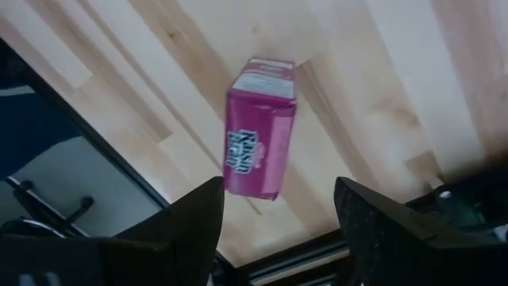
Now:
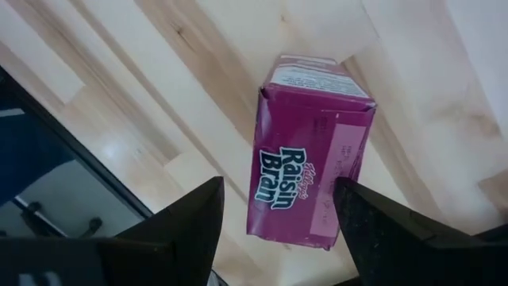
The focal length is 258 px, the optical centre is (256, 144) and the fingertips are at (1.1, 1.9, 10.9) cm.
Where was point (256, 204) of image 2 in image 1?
[226, 168]
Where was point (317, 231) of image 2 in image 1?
[268, 190]
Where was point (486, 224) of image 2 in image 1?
[412, 194]
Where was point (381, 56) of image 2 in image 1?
[330, 60]
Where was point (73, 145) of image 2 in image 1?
[80, 124]
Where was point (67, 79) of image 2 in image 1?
[77, 70]
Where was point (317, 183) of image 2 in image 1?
[266, 157]
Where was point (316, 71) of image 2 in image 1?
[269, 76]
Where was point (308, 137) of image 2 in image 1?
[258, 124]
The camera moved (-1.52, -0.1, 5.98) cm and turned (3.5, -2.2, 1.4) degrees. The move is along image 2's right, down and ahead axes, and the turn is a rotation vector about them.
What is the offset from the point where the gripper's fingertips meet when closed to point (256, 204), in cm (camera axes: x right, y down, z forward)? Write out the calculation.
Same point in image 1: (226, 168)
Lens distortion: small, but the parallax is too slight for a reliable depth
Depth ≈ 11.4 cm
Right of the camera = (x - centre x) * depth / focal length = (256 - 256) * 11.4 / 258 = 0.0 cm
Down from the camera = (y - centre y) * depth / focal length = (204 - 144) * 11.4 / 258 = 2.7 cm
Offset = (right, down, depth) - fingertips = (0.0, 2.7, 11.4) - (1.1, 1.9, 10.9) = (-1.1, 0.8, 0.5) cm
Would closing now pinch that exact spot? yes
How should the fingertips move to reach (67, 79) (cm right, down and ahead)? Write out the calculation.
Same point in image 1: (77, 70)
Lens distortion: small
Corrected for the turn = (77, 70) rotated by (-3.5, 2.2, -1.4) degrees = (92, 92)
Shift in x = 92 - 67 = 25 px
Pixels from centre = 92 - 256 = -164 px
Depth = (focal length * move right - pixels from centre * move ahead) / shift = (258 * (-1.52) - (-164) * 5.98) / 25 = (-392.16 - (-980.72)) / 25 = 588.56 / 25 = 23.5 cm
Right of the camera ≈ -17.5 cm
Down from the camera ≈ -6.0 cm
Offset = (right, down, depth) - fingertips = (-17.5, -6.0, 23.5) - (1.1, 1.9, 10.9) = (-18.6, -7.9, 12.6) cm
Would closing now pinch that exact spot? no
